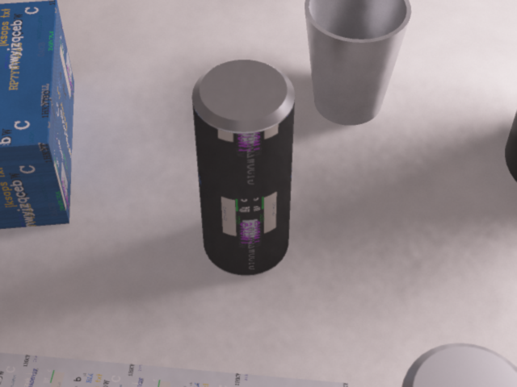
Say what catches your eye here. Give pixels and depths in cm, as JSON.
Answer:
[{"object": "can", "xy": [244, 164], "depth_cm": 47.3}]

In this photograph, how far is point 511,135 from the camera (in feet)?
1.974

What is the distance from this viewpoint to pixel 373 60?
58.1 centimetres

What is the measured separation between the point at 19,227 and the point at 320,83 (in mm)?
218

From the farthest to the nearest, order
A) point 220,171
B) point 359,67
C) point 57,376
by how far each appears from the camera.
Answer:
point 359,67, point 57,376, point 220,171

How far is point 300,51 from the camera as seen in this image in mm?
686

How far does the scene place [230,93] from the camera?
46.6cm

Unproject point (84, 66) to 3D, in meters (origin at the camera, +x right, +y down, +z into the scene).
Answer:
(-0.128, -0.094, 0.676)

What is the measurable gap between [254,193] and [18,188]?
15.3 cm

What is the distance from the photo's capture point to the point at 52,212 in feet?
1.872

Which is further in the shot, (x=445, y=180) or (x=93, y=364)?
(x=445, y=180)

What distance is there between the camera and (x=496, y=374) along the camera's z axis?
0.364m

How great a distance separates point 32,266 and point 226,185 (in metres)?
0.150

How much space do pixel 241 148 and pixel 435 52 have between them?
276mm

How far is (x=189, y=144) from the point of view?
24.63 inches

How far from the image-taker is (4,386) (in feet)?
1.668

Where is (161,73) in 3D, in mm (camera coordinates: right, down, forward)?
(-71, -88, 671)

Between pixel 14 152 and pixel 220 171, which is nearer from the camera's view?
pixel 220 171
